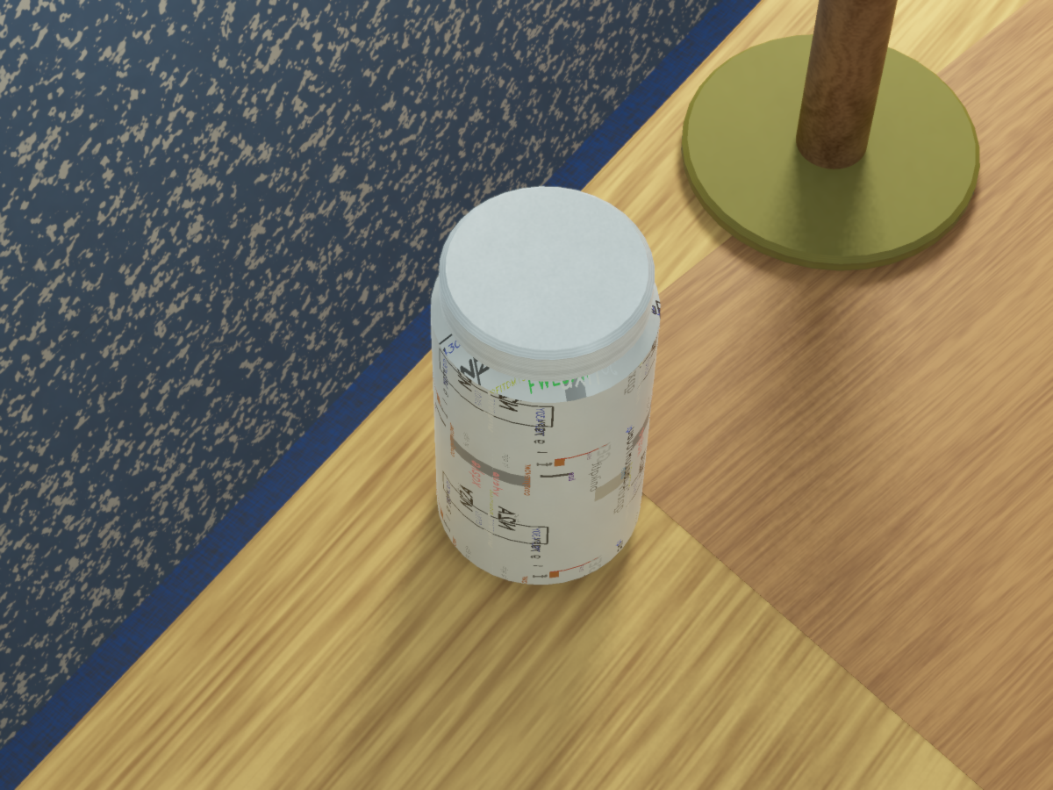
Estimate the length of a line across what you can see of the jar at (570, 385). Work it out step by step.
True span: about 6.6 cm
Edges: (433, 385), (652, 385)
Apparent span = 652 - 433 = 219 px
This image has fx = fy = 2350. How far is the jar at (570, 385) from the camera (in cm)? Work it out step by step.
Distance from the camera = focal length * true span / apparent span = 2350 * 6.6 / 219 = 70.8 cm
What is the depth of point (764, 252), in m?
0.85
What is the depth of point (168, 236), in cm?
125.7
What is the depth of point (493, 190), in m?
1.59
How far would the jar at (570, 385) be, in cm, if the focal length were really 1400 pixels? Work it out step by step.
Distance from the camera = focal length * true span / apparent span = 1400 * 6.6 / 219 = 42.2 cm
